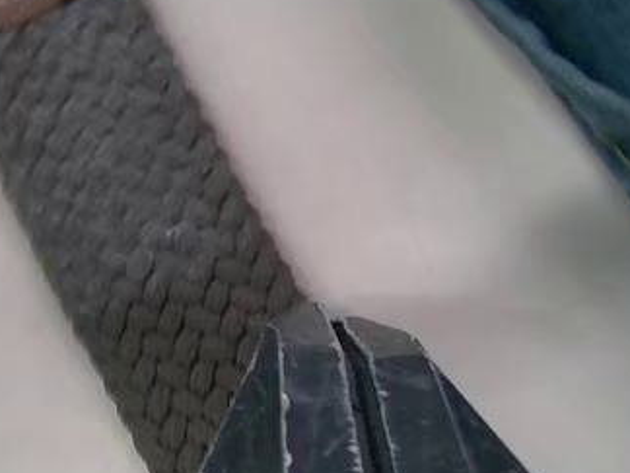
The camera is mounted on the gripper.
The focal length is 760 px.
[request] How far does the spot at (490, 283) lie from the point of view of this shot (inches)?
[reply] 4.2 inches.
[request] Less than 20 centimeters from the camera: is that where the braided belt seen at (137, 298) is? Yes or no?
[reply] Yes.
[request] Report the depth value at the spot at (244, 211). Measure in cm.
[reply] 10.6 centimeters.
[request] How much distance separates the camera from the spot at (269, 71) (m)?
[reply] 0.110 meters.
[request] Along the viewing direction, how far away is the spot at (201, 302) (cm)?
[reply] 10.2 centimeters.
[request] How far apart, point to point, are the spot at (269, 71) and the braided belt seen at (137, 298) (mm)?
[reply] 37 millimeters.
